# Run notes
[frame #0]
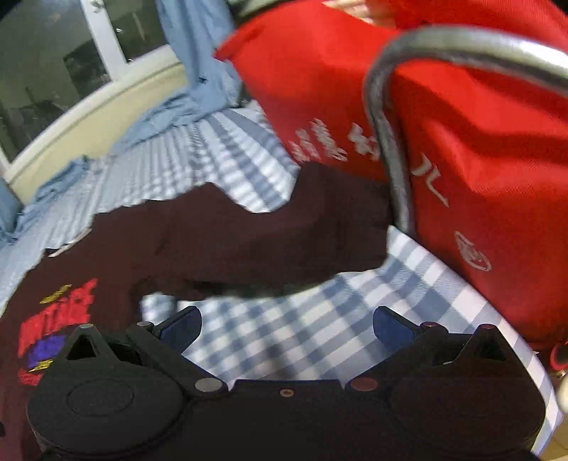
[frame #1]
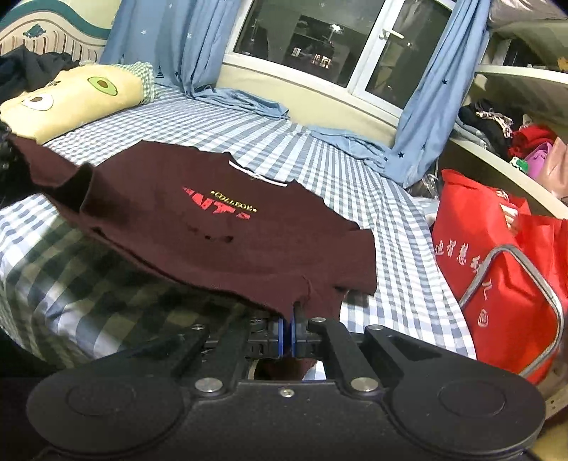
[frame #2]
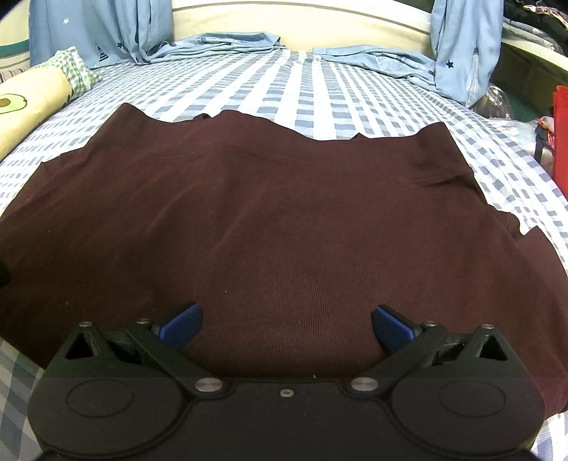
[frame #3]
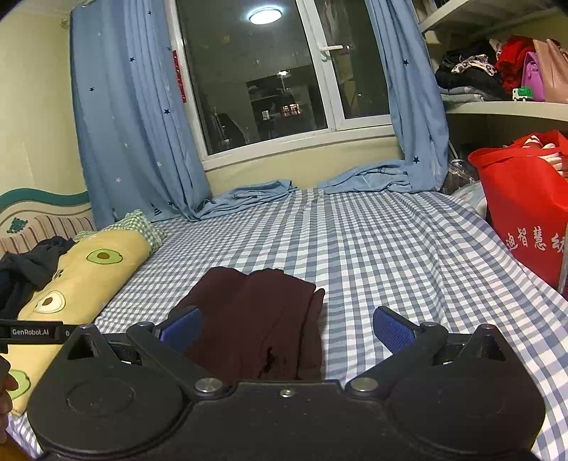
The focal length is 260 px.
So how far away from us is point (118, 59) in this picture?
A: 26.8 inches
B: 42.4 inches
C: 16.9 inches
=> B
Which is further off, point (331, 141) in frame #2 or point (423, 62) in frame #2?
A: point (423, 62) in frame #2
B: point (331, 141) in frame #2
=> A
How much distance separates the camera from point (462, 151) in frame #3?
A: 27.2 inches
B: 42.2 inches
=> B
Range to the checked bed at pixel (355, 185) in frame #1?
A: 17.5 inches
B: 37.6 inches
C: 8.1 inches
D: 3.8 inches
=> B
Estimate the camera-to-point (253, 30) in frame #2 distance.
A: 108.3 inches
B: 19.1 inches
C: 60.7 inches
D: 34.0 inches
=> D
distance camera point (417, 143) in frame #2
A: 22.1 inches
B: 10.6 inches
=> B
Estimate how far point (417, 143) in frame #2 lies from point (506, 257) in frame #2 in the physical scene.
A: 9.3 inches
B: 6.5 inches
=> B
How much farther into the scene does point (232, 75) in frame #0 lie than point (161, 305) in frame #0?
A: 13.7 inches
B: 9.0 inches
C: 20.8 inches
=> C
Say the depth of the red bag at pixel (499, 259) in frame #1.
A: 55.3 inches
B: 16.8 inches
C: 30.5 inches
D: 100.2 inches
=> B
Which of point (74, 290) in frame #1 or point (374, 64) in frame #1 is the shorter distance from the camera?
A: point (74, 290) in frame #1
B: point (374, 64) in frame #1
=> A
